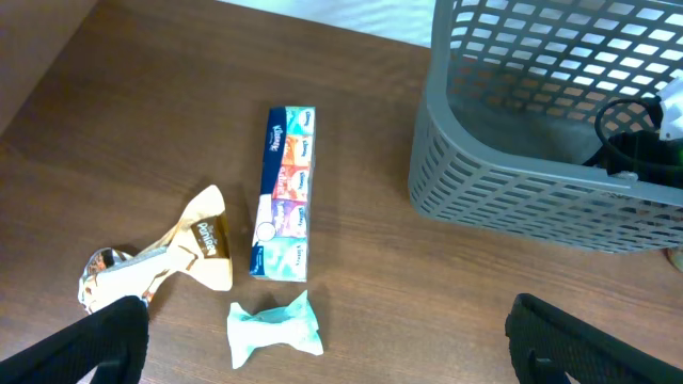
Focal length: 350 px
wrist cam: the teal packet seen at <285, 324> above or below the jaws' center line, how far
(Unit: millimeters) -> 267 mm down.
how much do we shift the wrist sideways to center the fingers on the teal packet seen at <285, 324>
(Unit: millimeters) -> 72 mm left.
How far is the teal packet seen at <285, 324> in front of your fingers, counting only the direction they point in millimeters? -> 245 mm.
